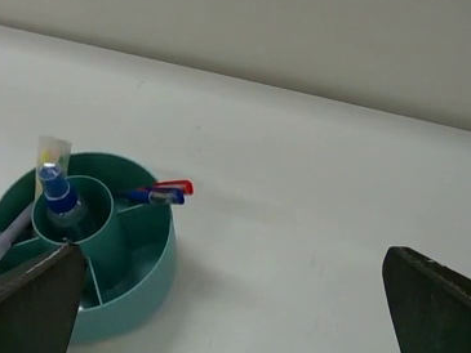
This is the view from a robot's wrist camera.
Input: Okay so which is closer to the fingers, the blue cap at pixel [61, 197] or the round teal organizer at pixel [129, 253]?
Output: the blue cap
